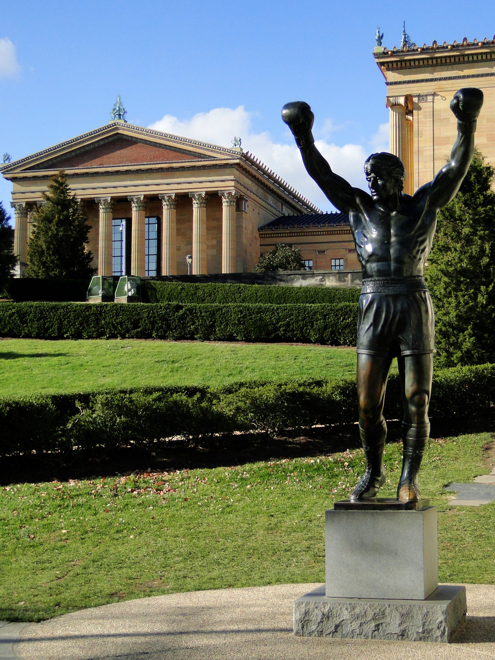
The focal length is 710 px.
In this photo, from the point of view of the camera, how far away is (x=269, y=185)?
195 feet

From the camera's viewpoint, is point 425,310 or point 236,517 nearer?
point 425,310

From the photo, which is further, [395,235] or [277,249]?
[277,249]

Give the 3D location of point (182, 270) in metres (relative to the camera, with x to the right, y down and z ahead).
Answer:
(-5.04, -4.61, 55.34)

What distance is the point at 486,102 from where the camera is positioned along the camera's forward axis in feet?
125

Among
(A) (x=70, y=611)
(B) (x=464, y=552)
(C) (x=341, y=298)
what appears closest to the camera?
(A) (x=70, y=611)

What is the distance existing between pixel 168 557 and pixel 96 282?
27.5 metres

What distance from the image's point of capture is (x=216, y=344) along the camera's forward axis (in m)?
25.7

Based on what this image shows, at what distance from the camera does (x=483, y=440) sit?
13773 millimetres

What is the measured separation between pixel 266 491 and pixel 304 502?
793 mm

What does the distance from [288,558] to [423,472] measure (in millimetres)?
4630

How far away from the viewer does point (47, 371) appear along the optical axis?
2202 cm

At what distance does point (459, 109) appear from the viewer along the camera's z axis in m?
5.45

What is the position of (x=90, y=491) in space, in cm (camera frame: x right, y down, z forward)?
(-242, 249, 1099)

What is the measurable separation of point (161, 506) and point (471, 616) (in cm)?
586

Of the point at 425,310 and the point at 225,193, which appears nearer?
the point at 425,310

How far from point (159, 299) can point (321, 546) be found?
27350 millimetres

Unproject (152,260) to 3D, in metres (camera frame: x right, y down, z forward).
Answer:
(-7.59, -5.59, 57.09)

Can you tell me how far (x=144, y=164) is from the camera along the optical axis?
53031 millimetres

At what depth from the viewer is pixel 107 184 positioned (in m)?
54.3

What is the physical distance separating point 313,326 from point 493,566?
1860 cm

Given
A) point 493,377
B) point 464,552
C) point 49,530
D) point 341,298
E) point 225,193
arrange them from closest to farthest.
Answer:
1. point 464,552
2. point 49,530
3. point 493,377
4. point 341,298
5. point 225,193

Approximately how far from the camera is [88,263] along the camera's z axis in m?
44.6
